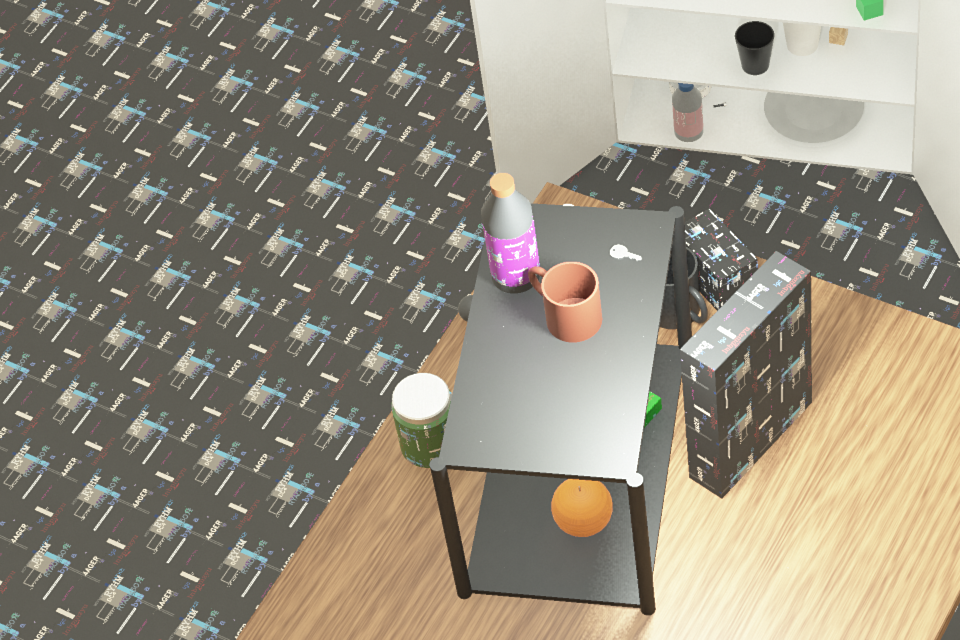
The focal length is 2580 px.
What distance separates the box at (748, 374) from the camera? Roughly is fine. 3.4 m
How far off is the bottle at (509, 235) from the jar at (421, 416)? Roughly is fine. 0.3 m
